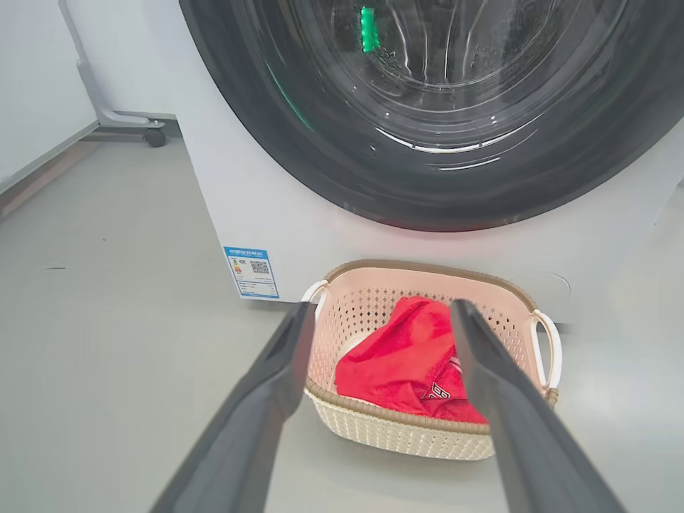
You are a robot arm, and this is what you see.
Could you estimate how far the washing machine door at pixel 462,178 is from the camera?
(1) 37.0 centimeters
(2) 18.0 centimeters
(1) 37.0 centimeters
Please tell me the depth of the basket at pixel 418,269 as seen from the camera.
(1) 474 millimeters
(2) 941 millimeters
(1) 474 millimeters
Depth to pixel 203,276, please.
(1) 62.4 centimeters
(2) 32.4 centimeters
(1) 62.4 centimeters
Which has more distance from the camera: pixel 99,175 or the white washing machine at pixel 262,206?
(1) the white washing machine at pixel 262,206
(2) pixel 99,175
(2) pixel 99,175
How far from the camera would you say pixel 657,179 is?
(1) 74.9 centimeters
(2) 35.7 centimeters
(2) 35.7 centimeters
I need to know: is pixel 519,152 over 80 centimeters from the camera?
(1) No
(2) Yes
(1) No
